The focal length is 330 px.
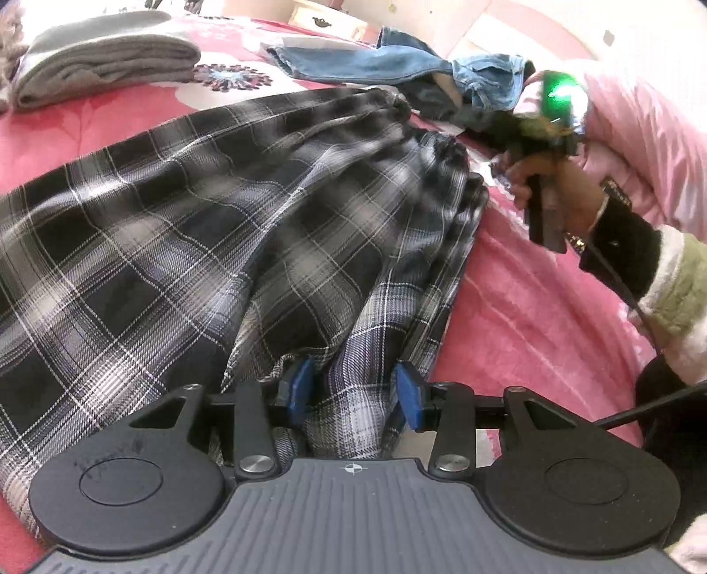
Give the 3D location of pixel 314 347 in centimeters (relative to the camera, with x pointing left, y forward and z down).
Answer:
(1.8, 14.6, 2.4)

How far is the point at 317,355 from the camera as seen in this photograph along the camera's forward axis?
14.5cm

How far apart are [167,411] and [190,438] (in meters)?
0.02

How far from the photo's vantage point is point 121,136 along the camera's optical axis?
0.18 m

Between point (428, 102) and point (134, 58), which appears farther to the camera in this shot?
point (428, 102)

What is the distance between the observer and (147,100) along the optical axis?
218 millimetres

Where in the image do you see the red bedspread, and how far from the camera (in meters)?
(530,318), 0.244 meters

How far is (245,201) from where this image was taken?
0.614 feet

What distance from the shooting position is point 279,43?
0.47 metres

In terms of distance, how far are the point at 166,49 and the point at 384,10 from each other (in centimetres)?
163.6

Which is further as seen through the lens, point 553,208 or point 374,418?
point 553,208

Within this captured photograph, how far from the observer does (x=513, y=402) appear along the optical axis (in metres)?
0.08

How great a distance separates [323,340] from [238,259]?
0.06 meters

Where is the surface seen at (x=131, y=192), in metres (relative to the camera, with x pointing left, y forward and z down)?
(0.127, 0.152, -0.057)

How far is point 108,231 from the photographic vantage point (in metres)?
0.14

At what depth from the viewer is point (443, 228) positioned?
0.833 ft

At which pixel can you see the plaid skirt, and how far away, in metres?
(212, 230), 0.161 metres

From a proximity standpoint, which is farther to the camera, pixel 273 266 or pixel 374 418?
pixel 273 266

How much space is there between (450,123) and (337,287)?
1.787 ft
